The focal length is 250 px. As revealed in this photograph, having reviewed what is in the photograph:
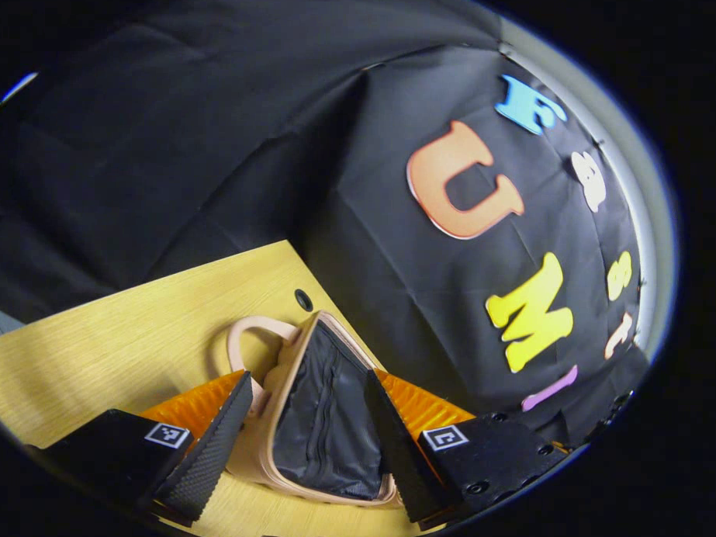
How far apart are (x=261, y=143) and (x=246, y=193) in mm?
151

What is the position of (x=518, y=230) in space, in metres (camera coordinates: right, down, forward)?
(0.448, -0.117, 0.575)

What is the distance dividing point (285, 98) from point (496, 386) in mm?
1122

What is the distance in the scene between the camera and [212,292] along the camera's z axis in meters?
0.256

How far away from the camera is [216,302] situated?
25.1 centimetres

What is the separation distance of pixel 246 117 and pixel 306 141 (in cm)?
16.4

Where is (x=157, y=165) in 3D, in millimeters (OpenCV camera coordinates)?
(-444, -280, 385)

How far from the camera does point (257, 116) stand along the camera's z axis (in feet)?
1.434

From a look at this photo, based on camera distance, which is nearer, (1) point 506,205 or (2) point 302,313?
(2) point 302,313

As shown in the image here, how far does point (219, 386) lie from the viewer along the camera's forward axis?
0.105 meters

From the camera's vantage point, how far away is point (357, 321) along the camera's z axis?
0.652m

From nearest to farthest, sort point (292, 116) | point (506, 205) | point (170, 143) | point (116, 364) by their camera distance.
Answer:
point (116, 364)
point (170, 143)
point (292, 116)
point (506, 205)

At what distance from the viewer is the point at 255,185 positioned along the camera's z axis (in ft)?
1.813

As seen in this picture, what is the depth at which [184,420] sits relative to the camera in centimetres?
6.6

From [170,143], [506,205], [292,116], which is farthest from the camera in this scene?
[506,205]

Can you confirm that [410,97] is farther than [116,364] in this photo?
Yes

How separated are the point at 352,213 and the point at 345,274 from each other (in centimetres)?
17.3

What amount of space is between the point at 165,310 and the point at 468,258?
629mm

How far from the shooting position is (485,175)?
1.821ft

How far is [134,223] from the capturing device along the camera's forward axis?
44.0 cm

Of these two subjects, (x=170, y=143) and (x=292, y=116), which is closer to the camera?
(x=170, y=143)

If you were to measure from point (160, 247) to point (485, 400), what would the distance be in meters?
1.188

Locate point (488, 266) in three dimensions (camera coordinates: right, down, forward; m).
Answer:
(0.348, -0.008, 0.596)
